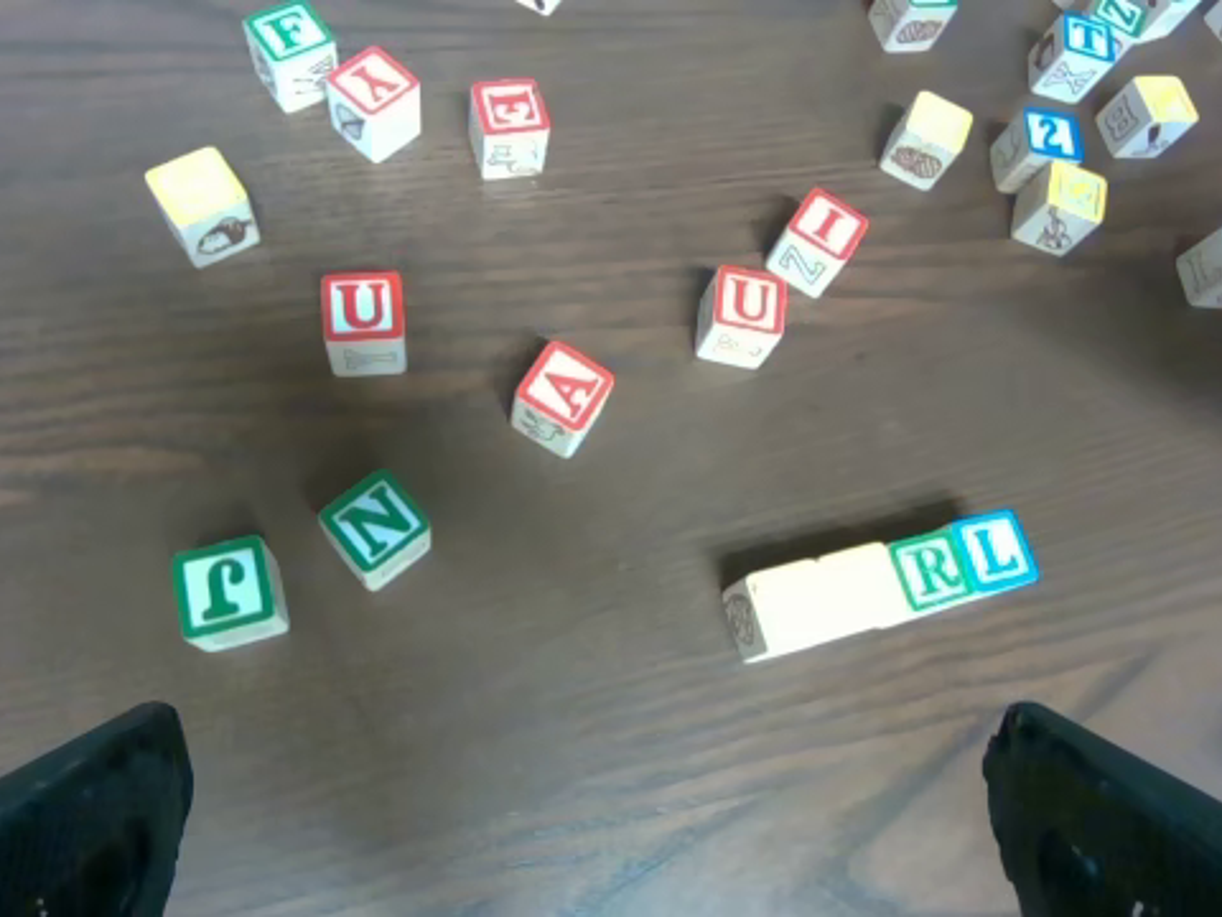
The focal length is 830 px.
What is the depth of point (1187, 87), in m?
0.497
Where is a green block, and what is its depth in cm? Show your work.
Pixel: (375, 523)
Endpoints: (341, 556), (414, 501)
Apparent span = √((414 - 341)² + (556 - 501)²) = 91 px
True span ≈ 3.1 cm
Distance = focal length × true span / apparent span = 830 × 3.1 / 91 = 28.3 cm
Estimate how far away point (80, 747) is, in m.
0.079
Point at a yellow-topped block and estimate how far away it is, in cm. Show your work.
Pixel: (194, 182)
Endpoints: (158, 202), (231, 171)
Apparent span = √((231 - 158)² + (202 - 171)²) = 79 px
True span ≈ 3.0 cm
Distance = focal length × true span / apparent span = 830 × 3.0 / 79 = 31.5 cm
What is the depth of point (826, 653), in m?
0.330
